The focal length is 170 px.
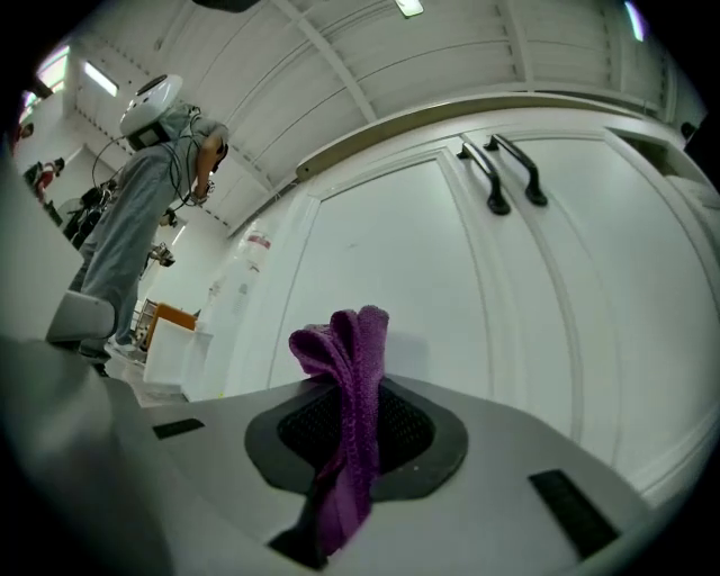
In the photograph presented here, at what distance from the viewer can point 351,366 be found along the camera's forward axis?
87mm

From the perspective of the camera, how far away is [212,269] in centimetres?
284.6

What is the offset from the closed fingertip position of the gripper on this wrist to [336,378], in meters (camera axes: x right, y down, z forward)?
(-0.006, -0.004, -0.021)

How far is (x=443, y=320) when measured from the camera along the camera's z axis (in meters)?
0.104

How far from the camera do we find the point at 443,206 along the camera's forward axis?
0.143 meters

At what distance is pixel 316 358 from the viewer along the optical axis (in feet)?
0.302

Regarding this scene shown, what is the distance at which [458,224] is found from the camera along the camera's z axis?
128mm

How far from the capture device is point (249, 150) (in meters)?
1.821

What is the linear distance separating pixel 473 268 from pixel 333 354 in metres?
0.108

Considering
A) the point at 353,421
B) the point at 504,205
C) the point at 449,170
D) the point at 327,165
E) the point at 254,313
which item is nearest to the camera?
the point at 353,421

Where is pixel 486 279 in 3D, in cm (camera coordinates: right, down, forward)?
(8.3, -0.6, 9.9)

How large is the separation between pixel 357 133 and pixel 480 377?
1.353 ft

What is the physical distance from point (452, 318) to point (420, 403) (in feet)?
0.189

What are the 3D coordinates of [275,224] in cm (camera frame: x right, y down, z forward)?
(-66.7, -49.4, 119.2)

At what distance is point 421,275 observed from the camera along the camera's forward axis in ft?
0.413

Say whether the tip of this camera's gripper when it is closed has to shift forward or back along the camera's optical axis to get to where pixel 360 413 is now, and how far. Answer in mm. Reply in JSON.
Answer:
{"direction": "back", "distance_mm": 28}

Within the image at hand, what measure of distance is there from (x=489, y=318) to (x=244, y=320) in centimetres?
27.6

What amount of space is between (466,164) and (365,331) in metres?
0.207

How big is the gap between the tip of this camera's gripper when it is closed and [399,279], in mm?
76

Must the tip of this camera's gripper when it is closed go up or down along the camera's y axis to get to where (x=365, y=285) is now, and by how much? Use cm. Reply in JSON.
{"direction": "up", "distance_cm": 5.6}

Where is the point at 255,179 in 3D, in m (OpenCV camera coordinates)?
(-1.607, -1.663, 2.098)

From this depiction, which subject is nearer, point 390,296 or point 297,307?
point 390,296

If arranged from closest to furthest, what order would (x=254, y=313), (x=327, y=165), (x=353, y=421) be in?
(x=353, y=421) → (x=254, y=313) → (x=327, y=165)

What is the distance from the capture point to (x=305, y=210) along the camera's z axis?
0.273 m

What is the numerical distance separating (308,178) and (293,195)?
219.9 cm

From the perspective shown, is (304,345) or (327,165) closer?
(304,345)

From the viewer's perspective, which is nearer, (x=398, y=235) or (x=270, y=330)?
(x=398, y=235)
